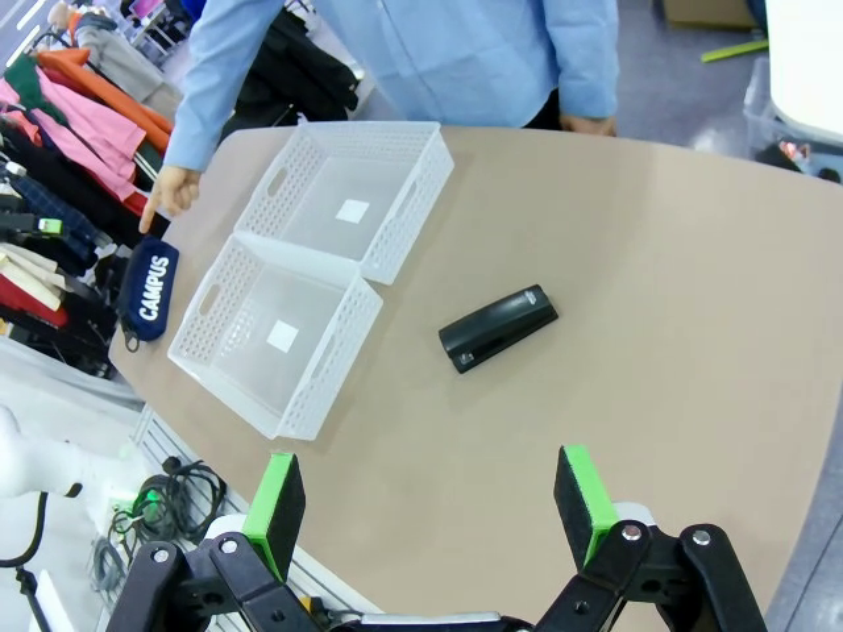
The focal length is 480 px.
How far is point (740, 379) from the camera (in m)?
0.363
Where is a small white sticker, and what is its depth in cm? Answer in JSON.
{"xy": [352, 211], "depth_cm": 68.1}
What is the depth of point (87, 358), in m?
2.541
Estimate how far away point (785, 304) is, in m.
0.361
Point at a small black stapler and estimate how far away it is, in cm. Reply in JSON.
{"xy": [481, 335], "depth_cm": 45.8}
